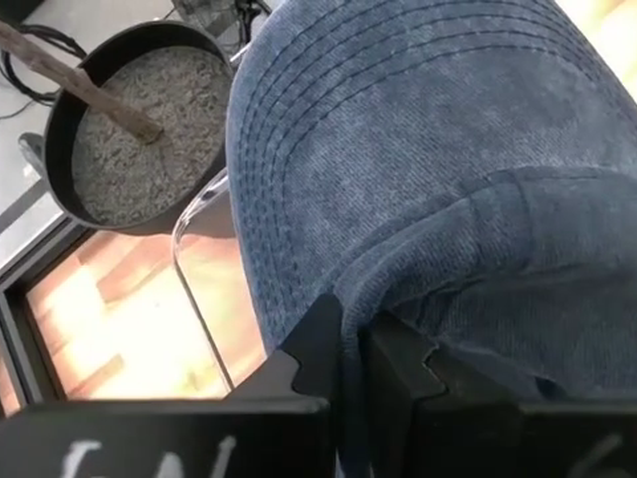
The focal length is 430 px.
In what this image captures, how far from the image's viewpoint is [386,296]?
9.0 cm

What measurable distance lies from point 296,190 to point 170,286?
0.218 metres

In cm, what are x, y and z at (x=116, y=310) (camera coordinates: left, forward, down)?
(15.2, 31.7, 5.3)

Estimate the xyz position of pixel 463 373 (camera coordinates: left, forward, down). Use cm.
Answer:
(-2.2, 6.7, 2.1)

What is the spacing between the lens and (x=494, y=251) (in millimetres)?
94

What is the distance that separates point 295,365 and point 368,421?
30 millimetres

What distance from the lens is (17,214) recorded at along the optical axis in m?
1.555

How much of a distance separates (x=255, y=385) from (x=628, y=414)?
0.146 feet

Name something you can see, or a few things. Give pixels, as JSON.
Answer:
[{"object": "blue hat", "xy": [462, 186]}]

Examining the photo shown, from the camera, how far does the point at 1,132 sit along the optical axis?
1.682 metres

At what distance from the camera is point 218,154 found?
20.4 cm

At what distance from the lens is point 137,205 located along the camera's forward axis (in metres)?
0.228

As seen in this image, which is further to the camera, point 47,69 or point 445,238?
point 47,69

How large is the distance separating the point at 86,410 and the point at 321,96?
0.337ft

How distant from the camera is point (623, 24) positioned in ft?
0.878

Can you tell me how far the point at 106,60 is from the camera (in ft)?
0.821

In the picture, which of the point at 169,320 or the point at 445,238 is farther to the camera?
the point at 169,320

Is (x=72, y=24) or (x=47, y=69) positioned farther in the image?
(x=72, y=24)
